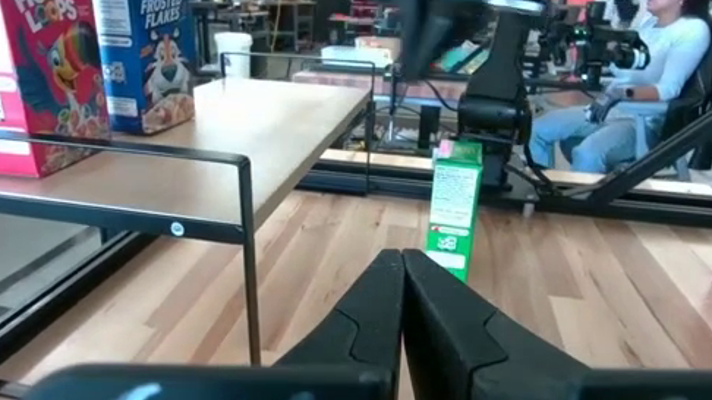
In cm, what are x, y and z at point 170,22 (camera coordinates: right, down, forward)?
(-14.2, -13.6, 36.1)

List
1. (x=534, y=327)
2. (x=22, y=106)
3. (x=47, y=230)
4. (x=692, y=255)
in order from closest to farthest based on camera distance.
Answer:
(x=22, y=106), (x=534, y=327), (x=692, y=255), (x=47, y=230)

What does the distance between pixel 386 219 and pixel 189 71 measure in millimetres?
297

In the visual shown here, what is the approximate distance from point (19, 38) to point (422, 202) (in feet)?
1.60

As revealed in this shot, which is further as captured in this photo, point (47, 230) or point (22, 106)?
point (47, 230)

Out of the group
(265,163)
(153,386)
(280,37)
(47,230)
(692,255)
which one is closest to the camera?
(153,386)

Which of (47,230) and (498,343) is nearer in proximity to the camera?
(498,343)

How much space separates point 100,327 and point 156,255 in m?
0.12

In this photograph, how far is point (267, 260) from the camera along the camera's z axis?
49.2cm

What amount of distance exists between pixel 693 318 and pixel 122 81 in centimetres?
51.7

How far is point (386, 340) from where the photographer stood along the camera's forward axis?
64 mm

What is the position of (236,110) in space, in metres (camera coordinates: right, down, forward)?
(-0.114, -0.086, 0.454)

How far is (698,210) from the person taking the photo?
23.94 inches

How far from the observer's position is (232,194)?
0.878 ft

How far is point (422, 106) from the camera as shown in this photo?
166.6 cm

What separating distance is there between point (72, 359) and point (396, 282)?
0.35 meters

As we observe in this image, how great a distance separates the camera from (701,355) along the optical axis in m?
0.38

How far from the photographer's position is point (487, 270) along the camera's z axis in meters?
0.49

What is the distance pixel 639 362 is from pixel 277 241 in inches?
14.18

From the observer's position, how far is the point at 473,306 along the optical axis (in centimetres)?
7.5

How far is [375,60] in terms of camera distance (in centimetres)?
178.4

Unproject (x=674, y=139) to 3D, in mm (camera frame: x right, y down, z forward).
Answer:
(392, -74, 571)
